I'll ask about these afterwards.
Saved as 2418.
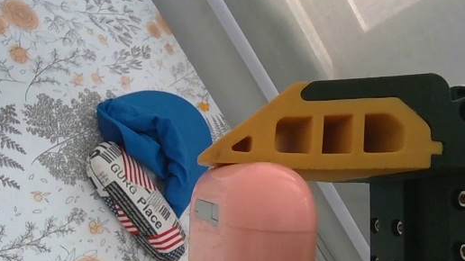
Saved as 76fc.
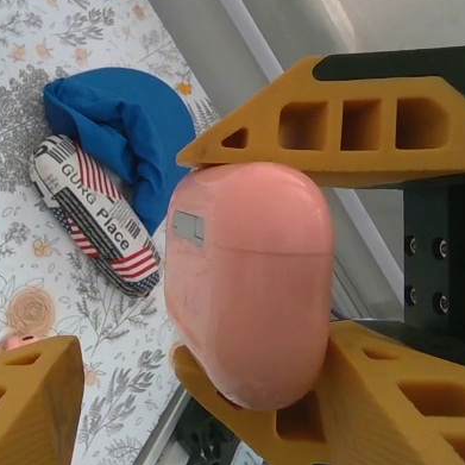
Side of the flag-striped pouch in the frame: left.
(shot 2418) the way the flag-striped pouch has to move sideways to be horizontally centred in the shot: right.
